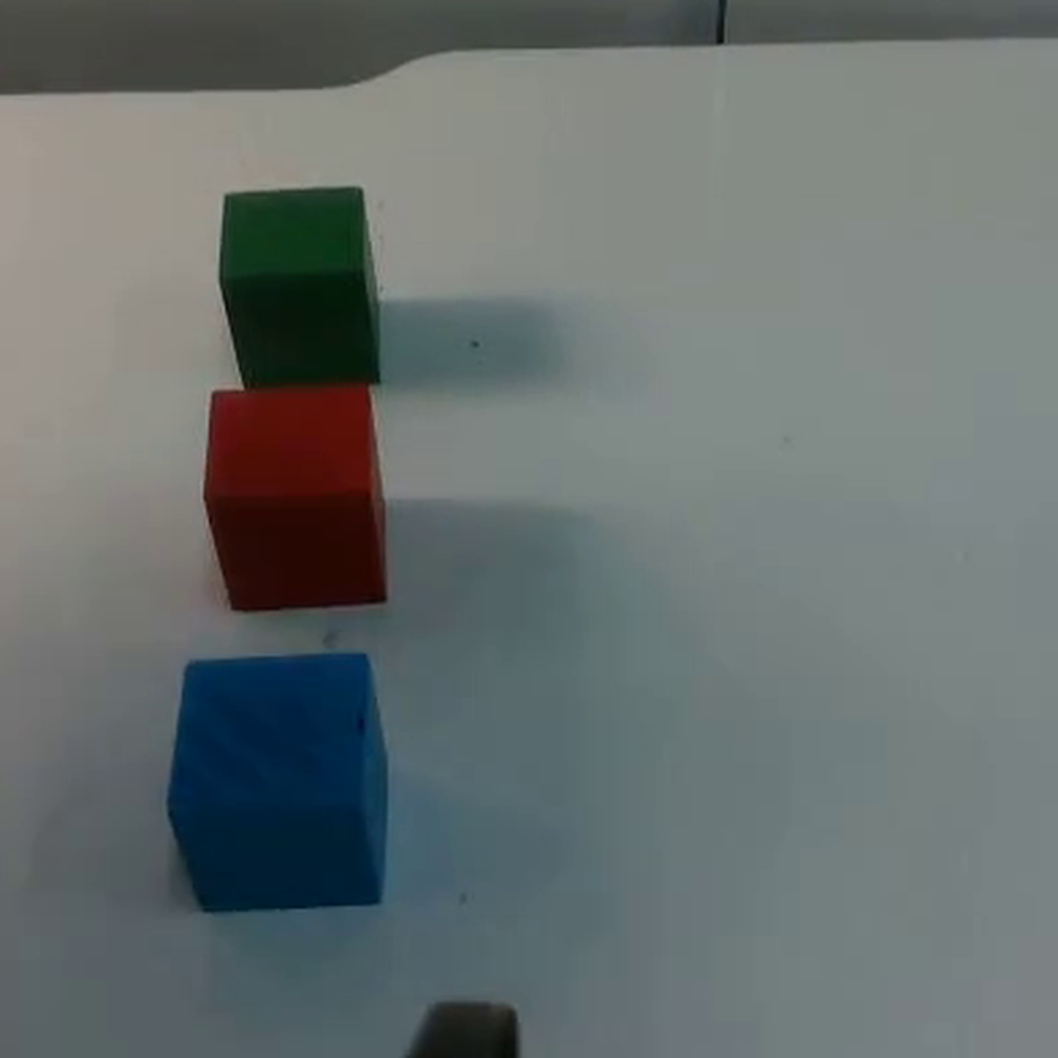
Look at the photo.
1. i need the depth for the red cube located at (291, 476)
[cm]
49.6
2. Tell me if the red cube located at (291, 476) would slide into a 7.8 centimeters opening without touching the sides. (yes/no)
yes
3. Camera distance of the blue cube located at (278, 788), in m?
0.416
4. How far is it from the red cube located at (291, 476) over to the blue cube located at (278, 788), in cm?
12.0
